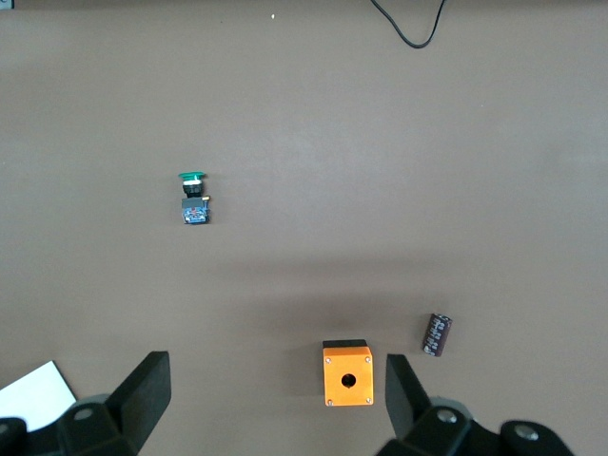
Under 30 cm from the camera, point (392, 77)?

no

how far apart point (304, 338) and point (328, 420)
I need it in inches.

about 5.9 in

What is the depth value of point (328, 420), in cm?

about 61.7 cm

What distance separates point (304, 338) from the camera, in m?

about 0.606 m

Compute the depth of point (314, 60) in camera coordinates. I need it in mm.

about 569 mm

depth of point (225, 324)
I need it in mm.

about 606 mm

